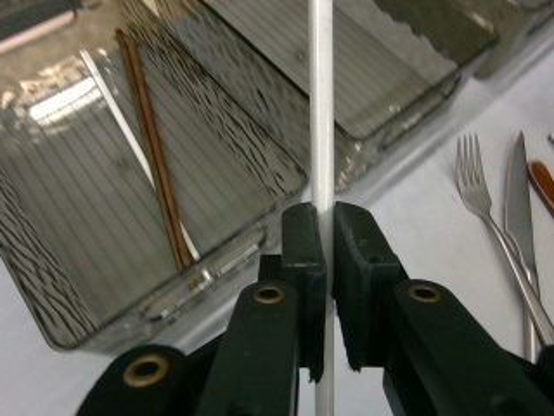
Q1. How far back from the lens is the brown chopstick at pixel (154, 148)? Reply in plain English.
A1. The range from the camera to the brown chopstick at pixel (154, 148) is 302 millimetres.

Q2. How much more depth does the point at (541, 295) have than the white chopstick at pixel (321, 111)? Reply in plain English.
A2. Behind the white chopstick at pixel (321, 111), at a greater camera distance, sits the point at (541, 295), by 173 millimetres.

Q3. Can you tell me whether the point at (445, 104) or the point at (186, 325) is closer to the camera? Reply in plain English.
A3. Looking at the point at (445, 104) and the point at (186, 325), what sits nearer the lens is the point at (186, 325).

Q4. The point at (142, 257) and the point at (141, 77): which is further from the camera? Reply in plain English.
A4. Seen from the camera, of the point at (142, 257) and the point at (141, 77) the further one is the point at (141, 77).

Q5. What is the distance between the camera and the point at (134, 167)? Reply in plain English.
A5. The point at (134, 167) appears at a camera distance of 300 millimetres.

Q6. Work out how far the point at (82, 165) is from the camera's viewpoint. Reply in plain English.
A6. In this image, the depth of the point at (82, 165) is roughly 300 millimetres.

